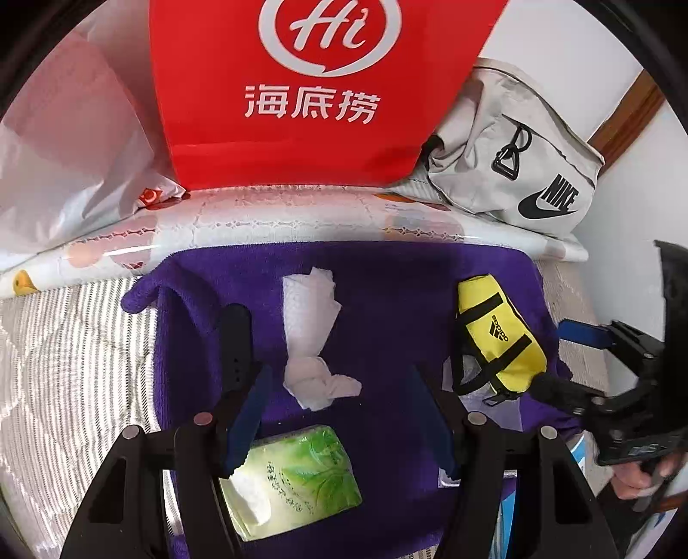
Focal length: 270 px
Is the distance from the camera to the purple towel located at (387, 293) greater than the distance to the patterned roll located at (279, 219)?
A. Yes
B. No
A
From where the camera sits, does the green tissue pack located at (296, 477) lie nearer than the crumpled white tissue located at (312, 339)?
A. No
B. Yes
B
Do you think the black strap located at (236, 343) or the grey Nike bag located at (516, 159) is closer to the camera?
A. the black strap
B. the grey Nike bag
A
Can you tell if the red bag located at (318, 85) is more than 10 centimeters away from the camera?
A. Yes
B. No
A
